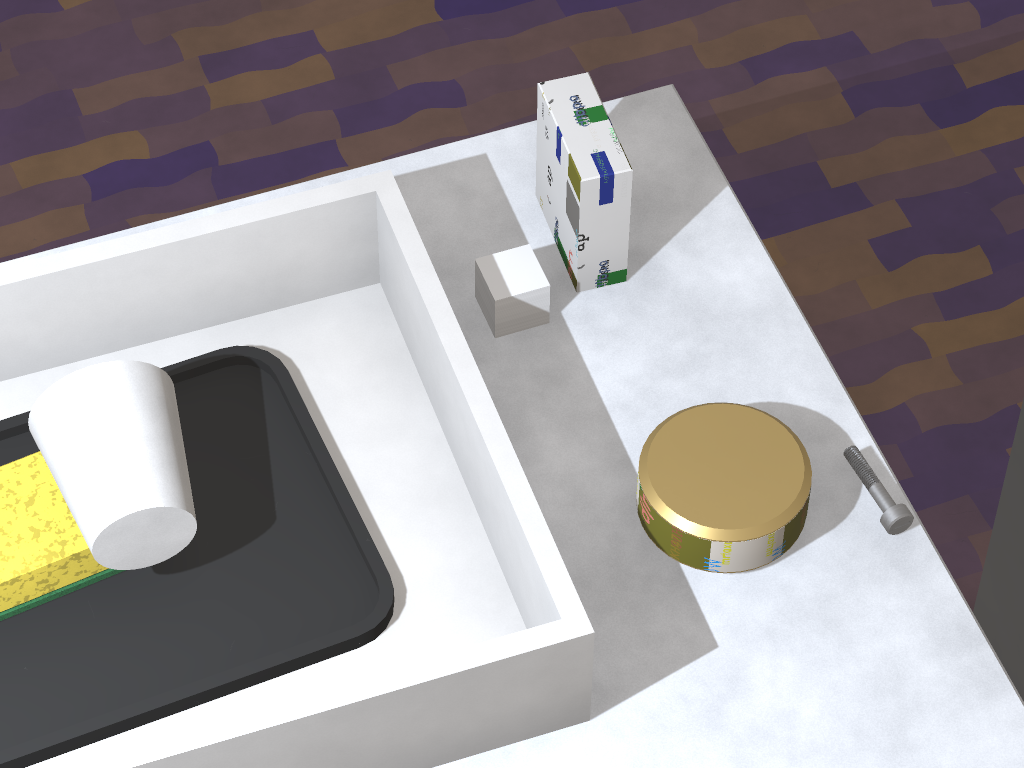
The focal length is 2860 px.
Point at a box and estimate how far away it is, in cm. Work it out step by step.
Pixel: (583, 181)
Edge pixels: (584, 73), (584, 290)
Apparent size = 290 − 73 = 217 px
Actual size ≈ 11.4 cm
Depth = focal length × actual size ÷ apparent size = 2860 × 11.4 ÷ 217 = 150.2 cm
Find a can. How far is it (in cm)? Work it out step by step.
Pixel: (723, 487)
Edge pixels: (637, 481), (809, 494)
Apparent size = √((809 − 637)² + (494 − 481)²) = 172 px
Actual size ≈ 8.4 cm
Depth = focal length × actual size ÷ apparent size = 2860 × 8.4 ÷ 172 = 139.7 cm
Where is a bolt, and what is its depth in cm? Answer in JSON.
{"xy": [891, 511], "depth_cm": 140.6}
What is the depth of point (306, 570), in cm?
139.2
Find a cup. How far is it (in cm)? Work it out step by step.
Pixel: (119, 460)
Edge pixels: (83, 369), (175, 554)
Apparent size = √((175 − 83)² + (554 − 369)²) = 207 px
Actual size ≈ 9.7 cm
Depth = focal length × actual size ÷ apparent size = 2860 × 9.7 ÷ 207 = 134.0 cm
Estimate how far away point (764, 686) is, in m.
1.359
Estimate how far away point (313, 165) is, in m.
2.551
